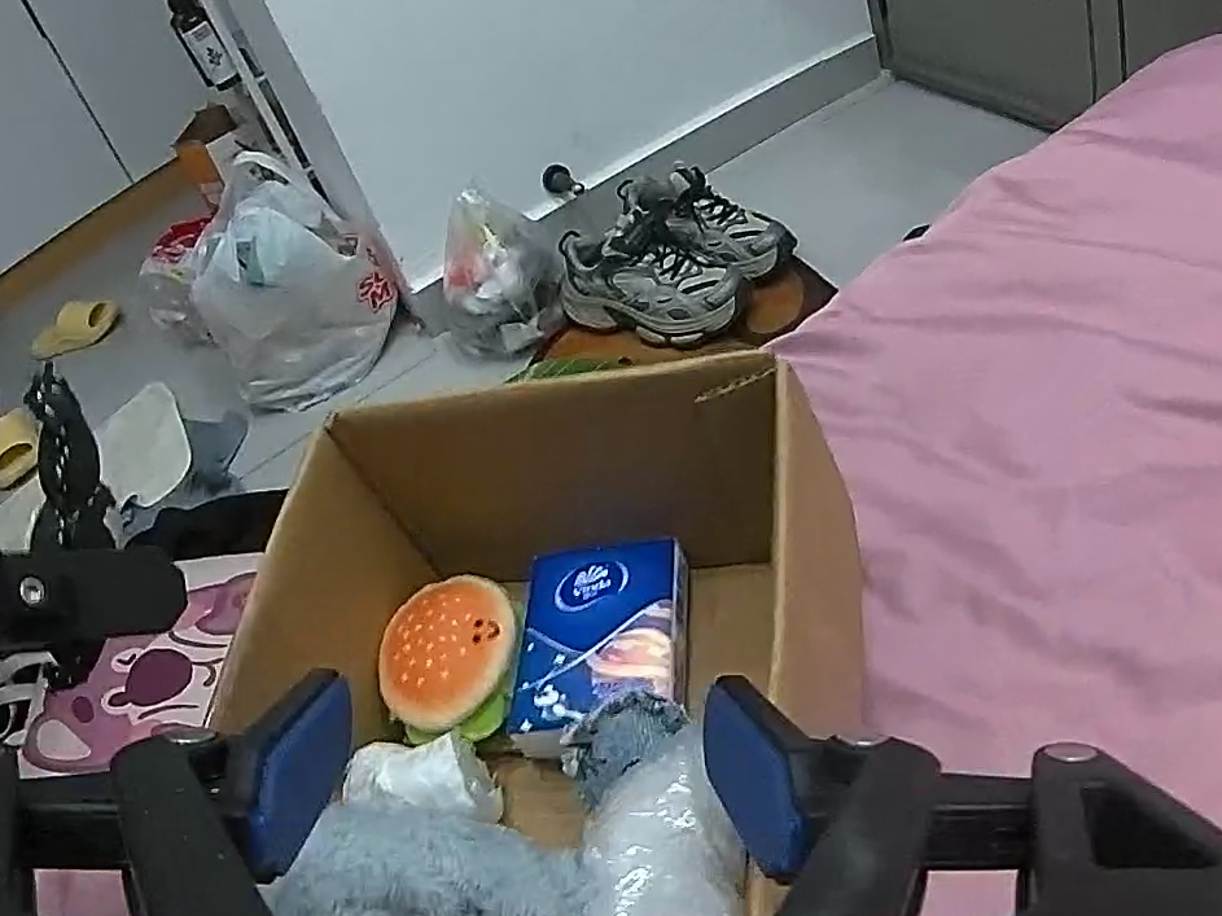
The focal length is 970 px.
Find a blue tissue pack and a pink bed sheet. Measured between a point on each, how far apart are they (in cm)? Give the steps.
Blue tissue pack: pixel (601, 631), depth ≈ 29.9 cm
Pink bed sheet: pixel (1185, 420), depth ≈ 29.4 cm
Offset in the image plane ≈ 22.6 cm
Depth offset = 29.9 - 29.4 = 0.5 cm
Distance = √(offset in the image plane² + depth offset²) = √(22.6² + 0.5²) = 22.6 cm
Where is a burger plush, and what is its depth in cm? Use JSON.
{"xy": [450, 643], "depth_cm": 30.5}
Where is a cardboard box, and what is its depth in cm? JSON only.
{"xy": [709, 455], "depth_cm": 28.7}
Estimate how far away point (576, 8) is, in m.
1.23
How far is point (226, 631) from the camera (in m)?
0.95
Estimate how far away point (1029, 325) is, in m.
0.35
